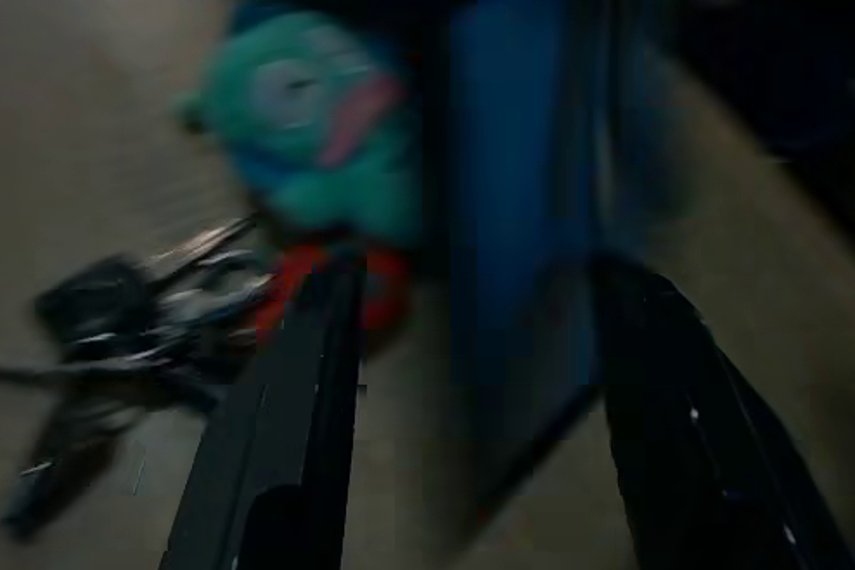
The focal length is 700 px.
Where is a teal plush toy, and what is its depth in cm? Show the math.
Pixel: (302, 96)
Edge pixels: (209, 64), (418, 183)
Size in the image = sqrt((418 - 209)**2 + (183 - 64)**2) = 241 px
True size ~ 8.4 cm
Distance from the camera = focal length * true size / size in the image = 700 * 8.4 / 241 = 24.4 cm
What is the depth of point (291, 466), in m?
0.07
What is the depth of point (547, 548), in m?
0.20
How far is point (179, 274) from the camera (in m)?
0.24
